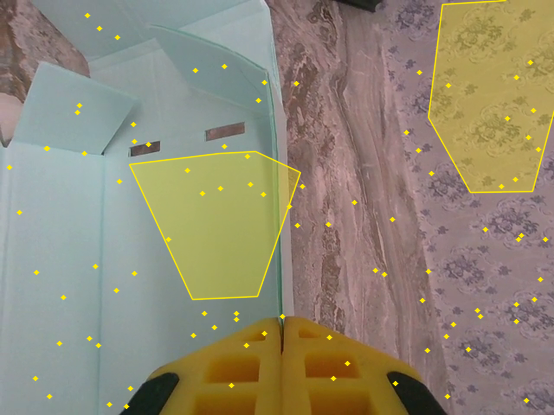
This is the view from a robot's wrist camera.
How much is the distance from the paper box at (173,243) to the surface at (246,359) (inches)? 4.0
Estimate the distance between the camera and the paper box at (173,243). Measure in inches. 6.4
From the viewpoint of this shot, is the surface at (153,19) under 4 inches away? No
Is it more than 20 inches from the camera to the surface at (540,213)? No
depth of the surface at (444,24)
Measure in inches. 16.4
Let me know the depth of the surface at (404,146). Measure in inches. 18.7
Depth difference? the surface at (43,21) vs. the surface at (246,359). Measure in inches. 3.5
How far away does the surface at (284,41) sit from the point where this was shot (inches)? 11.5
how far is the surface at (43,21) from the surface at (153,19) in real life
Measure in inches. 2.1
